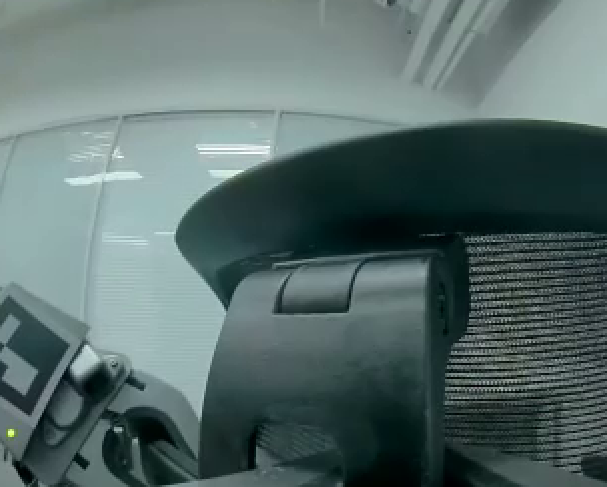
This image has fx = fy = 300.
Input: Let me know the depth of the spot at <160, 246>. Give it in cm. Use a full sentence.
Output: The range from the camera to the spot at <160, 246> is 185.6 centimeters.
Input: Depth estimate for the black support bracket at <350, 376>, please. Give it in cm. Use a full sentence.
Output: Looking through the camera, the black support bracket at <350, 376> is about 7.6 centimeters away.
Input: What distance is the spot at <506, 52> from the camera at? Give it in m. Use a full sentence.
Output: The depth of the spot at <506, 52> is 1.511 meters.
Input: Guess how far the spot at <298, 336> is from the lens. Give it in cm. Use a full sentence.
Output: Relative to the camera, the spot at <298, 336> sits at a depth of 8.9 centimeters.
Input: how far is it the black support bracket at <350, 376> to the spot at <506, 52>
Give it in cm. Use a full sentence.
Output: The distance from the black support bracket at <350, 376> to the spot at <506, 52> is 228.2 centimeters.
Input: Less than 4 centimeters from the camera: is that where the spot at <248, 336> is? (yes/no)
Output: No
